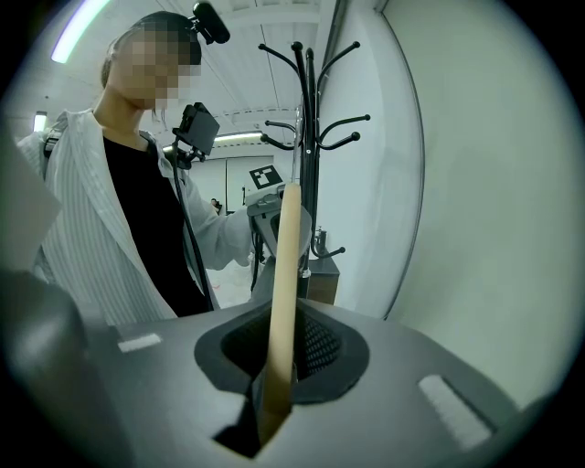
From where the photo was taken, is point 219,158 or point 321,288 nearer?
point 321,288

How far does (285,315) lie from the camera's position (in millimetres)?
77

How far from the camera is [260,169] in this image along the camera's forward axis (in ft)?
0.92

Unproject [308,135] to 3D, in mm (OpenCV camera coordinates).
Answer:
(44, -257, 321)

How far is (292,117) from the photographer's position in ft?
7.27

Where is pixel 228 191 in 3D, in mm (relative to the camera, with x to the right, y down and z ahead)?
(-2262, -1481, 4611)

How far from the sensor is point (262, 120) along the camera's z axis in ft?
7.34

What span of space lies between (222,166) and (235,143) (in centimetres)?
98.3

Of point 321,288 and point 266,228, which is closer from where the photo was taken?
point 266,228

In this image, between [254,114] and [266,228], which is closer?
[266,228]

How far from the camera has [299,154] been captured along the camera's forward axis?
35.6cm

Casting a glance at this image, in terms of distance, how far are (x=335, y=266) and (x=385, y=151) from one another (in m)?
0.76

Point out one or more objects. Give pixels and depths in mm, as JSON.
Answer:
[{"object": "coat rack", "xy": [309, 137], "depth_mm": 323}]

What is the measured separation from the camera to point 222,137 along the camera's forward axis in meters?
2.50

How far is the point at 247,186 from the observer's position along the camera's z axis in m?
0.26

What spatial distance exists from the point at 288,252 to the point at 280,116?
311.4 cm

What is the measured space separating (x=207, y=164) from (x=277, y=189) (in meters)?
5.75

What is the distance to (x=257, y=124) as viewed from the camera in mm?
2711
